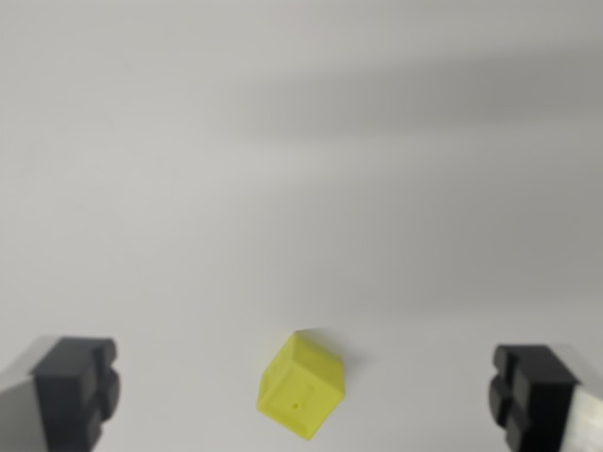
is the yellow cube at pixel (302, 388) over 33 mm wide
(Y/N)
Y
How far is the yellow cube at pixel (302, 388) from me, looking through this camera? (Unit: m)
0.397
